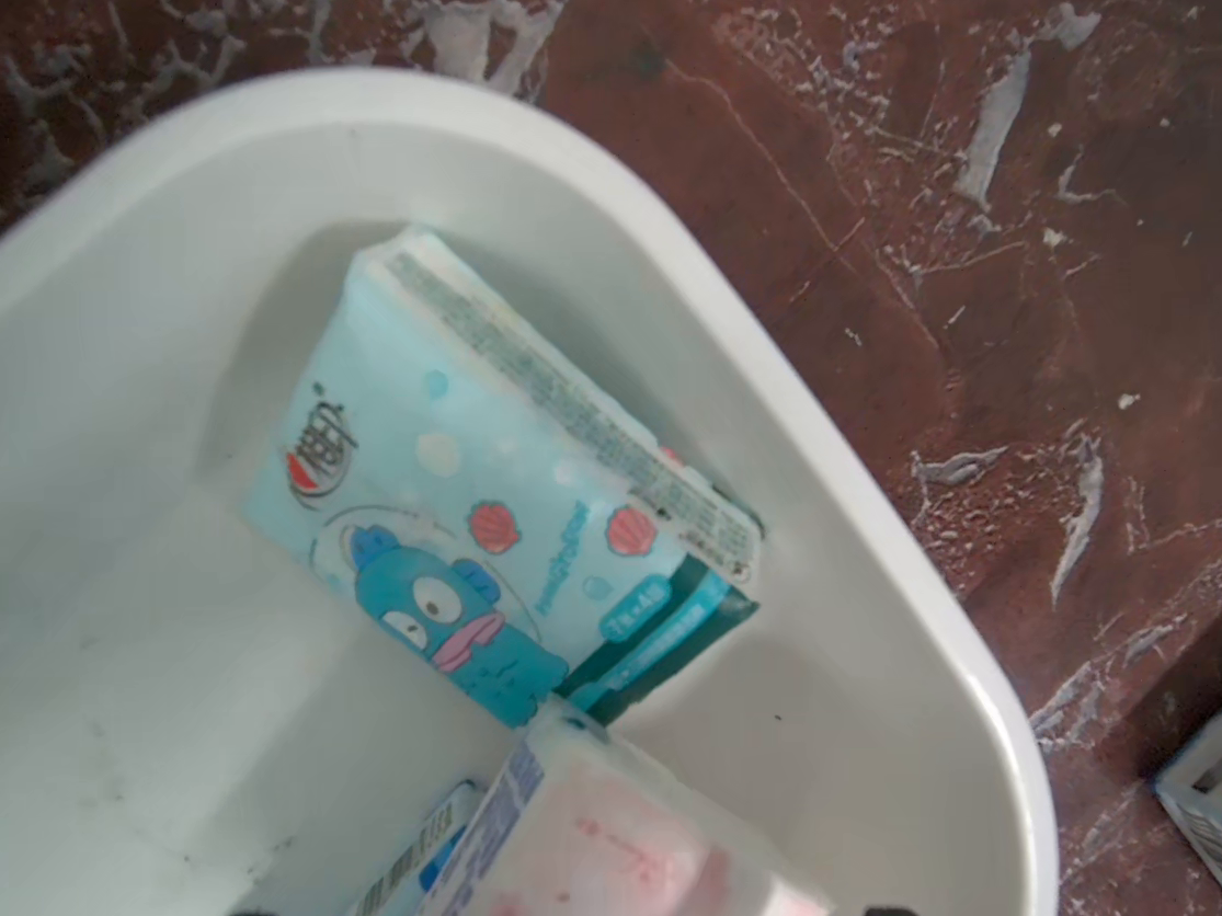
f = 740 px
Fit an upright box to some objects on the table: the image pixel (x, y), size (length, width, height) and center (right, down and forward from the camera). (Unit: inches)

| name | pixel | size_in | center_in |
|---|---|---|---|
| blue white tissue pack | [443, 468] | [2.7, 2.0, 2.1] | [-0.8, 0.4, 5.0] |

